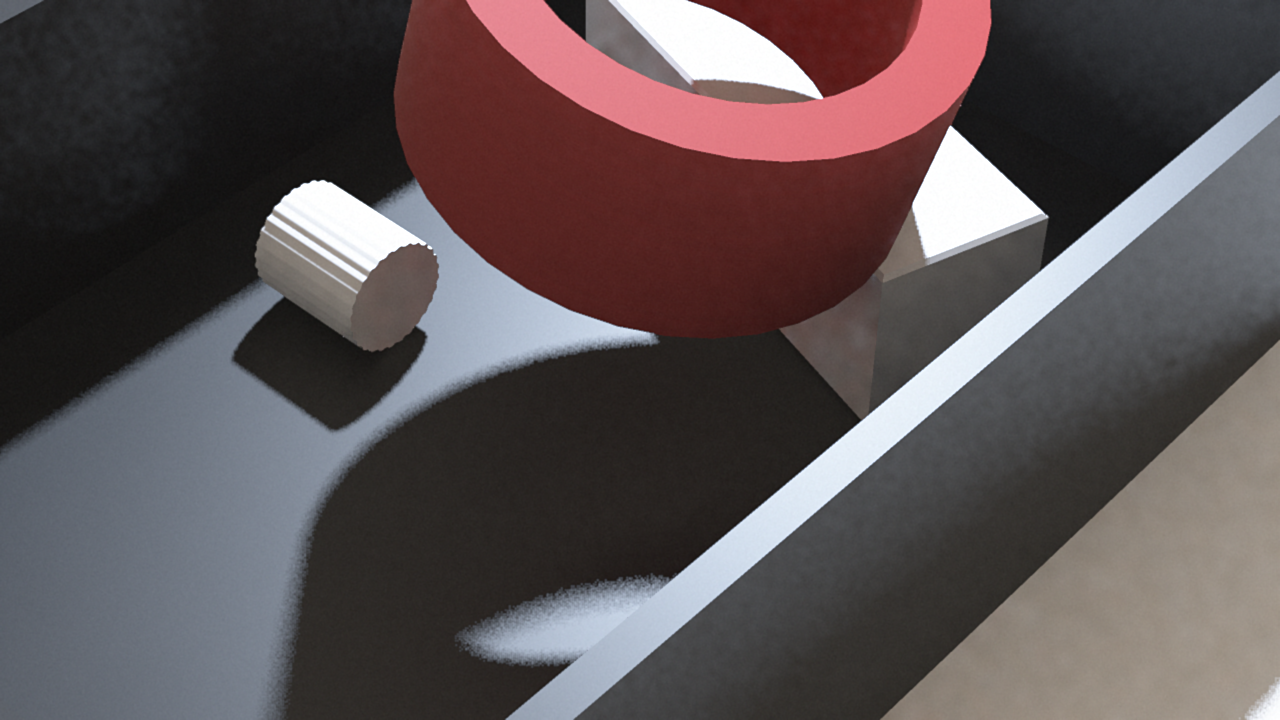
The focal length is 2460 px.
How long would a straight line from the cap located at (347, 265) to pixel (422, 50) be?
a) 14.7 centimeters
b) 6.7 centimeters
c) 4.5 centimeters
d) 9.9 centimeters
b) 6.7 centimeters
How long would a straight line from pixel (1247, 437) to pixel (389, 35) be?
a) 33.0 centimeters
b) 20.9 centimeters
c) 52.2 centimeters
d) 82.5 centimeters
b) 20.9 centimeters
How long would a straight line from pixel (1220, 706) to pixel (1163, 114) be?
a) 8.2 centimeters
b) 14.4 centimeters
b) 14.4 centimeters
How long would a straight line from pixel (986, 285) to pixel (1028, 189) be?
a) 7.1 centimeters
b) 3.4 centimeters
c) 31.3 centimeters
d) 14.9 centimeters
a) 7.1 centimeters
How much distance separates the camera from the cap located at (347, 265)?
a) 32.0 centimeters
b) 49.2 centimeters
b) 49.2 centimeters
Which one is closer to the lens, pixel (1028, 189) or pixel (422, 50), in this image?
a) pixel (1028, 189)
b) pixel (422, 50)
b) pixel (422, 50)
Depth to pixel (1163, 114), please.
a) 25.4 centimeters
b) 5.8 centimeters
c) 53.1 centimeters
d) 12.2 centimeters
c) 53.1 centimeters
